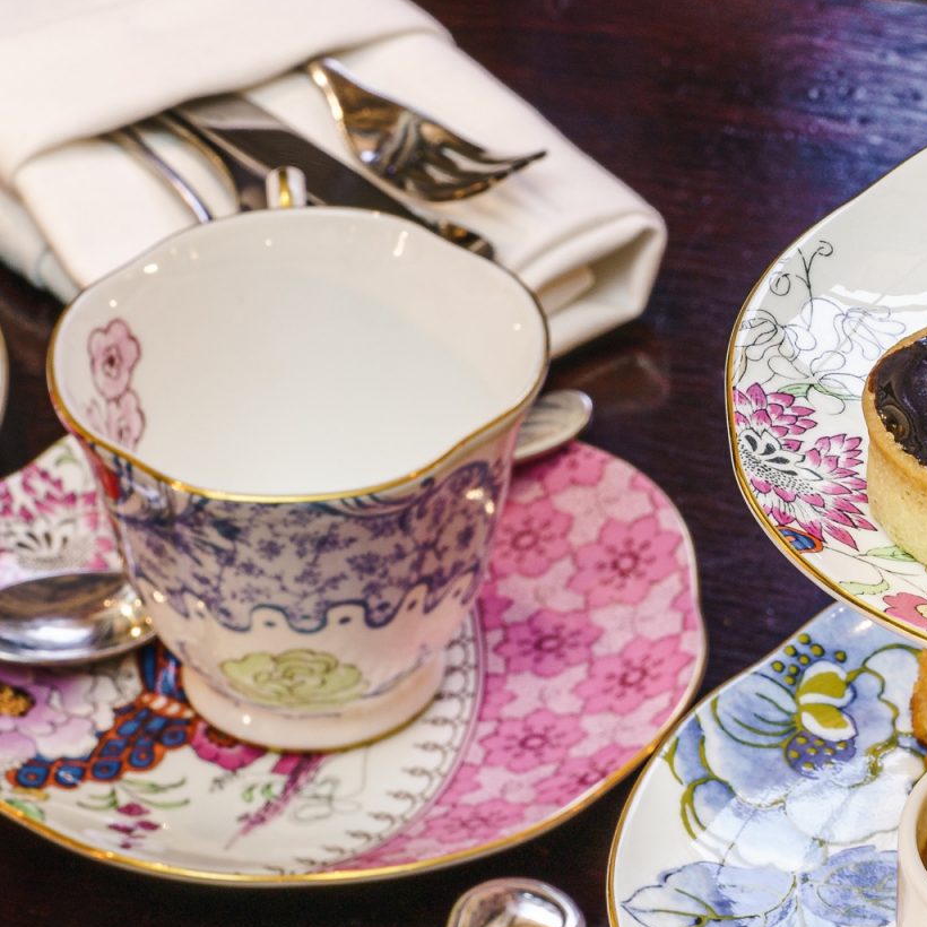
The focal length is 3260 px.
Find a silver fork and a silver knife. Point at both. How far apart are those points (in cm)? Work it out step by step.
Silver fork: at (409, 141), depth ≈ 79.3 cm
Silver knife: at (313, 163), depth ≈ 78.2 cm
Gap in the image plane ≈ 2.3 cm
Depth gap = 79.3 - 78.2 = 1.1 cm
Straight-line distance = √(gap in the image plane² + depth gap²) = √(2.3² + 1.1²) = 2.5 cm
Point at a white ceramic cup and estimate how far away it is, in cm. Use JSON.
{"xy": [303, 455], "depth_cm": 72.0}
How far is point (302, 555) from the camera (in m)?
0.646
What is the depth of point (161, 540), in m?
0.648
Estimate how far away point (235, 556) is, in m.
0.644
